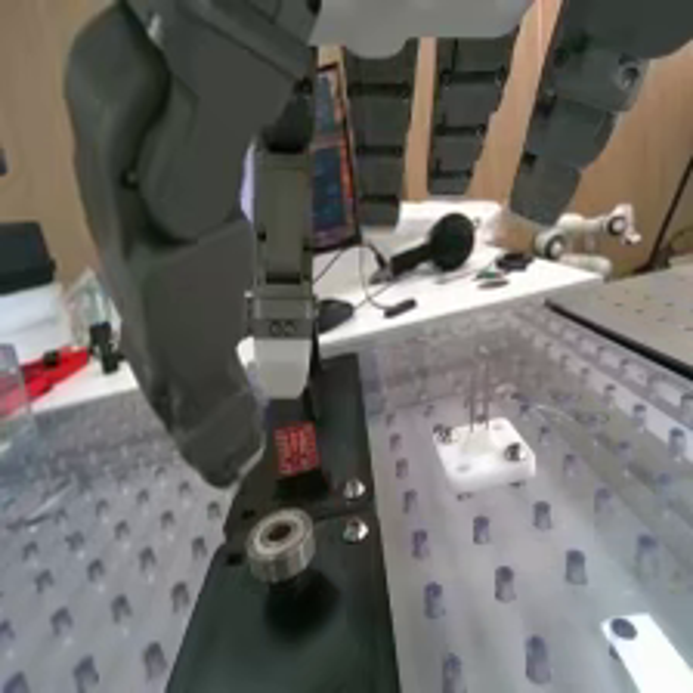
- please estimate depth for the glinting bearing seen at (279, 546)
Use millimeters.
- Its depth is about 141 mm.
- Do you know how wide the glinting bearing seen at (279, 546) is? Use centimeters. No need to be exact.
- Roughly 2 cm.
